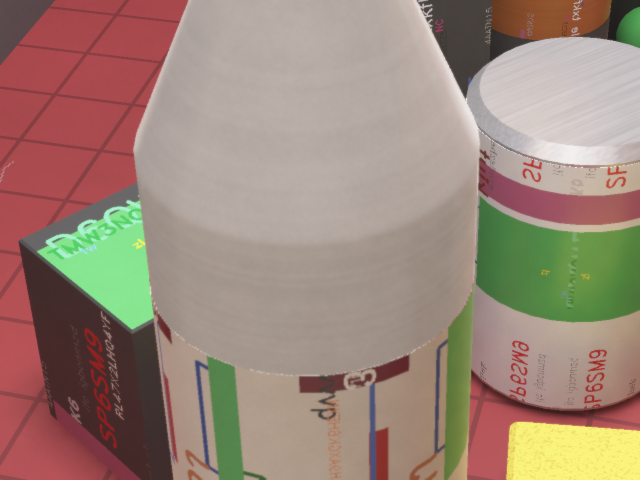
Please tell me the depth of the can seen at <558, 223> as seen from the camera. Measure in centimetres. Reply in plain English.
It's 48.5 centimeters away.
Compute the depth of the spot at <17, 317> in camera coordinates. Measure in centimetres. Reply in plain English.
About 58.6 centimeters.
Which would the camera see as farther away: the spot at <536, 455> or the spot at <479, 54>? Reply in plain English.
It's the spot at <479, 54>.
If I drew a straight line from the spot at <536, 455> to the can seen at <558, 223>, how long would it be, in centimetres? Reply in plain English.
~7.2 centimeters
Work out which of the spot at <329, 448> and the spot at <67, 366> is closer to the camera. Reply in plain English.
the spot at <329, 448>
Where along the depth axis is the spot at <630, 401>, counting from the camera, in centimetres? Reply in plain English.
Close to 54.1 centimeters.
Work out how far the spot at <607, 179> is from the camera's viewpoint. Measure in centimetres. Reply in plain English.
47.3 centimeters, roughly.
